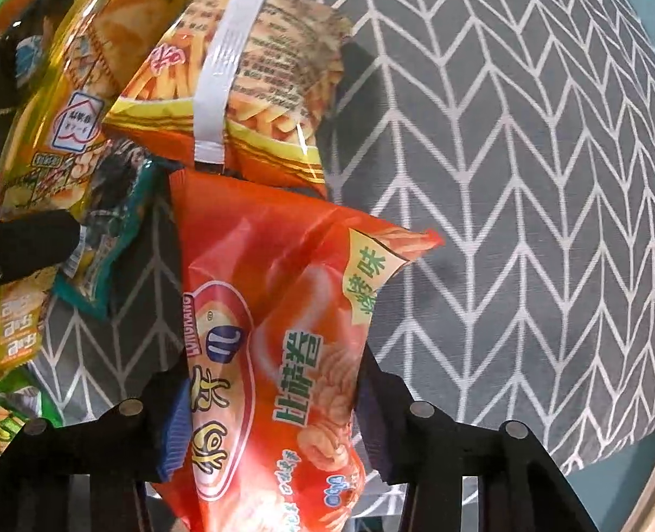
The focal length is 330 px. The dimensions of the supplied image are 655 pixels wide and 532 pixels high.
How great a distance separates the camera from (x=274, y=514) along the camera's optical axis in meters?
0.082

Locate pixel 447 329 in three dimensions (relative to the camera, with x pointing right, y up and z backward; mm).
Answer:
(52, -27, -136)

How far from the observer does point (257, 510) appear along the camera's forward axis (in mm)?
81

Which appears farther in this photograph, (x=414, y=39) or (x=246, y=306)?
(x=414, y=39)

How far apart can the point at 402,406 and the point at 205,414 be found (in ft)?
0.175

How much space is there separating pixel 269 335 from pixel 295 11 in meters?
0.117

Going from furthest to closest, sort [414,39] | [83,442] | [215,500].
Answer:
1. [414,39]
2. [215,500]
3. [83,442]

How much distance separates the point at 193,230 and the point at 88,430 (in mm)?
61

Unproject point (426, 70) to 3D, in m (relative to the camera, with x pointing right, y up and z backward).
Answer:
(0.049, 0.088, -0.131)

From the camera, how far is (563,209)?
134 mm

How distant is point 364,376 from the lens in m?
0.095

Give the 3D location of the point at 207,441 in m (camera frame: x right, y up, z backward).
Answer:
(-0.032, -0.049, -0.080)

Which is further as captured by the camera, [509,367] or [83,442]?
[509,367]

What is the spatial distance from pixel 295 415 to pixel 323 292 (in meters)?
0.037

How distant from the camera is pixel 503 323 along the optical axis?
136mm

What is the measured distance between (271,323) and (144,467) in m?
0.052

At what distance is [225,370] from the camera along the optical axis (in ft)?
0.287

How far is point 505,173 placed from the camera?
13.3 cm

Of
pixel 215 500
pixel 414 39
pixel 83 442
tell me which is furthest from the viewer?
pixel 414 39

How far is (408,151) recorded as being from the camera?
13.2 centimetres

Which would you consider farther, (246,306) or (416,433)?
(246,306)

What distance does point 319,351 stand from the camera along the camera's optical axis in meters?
0.094
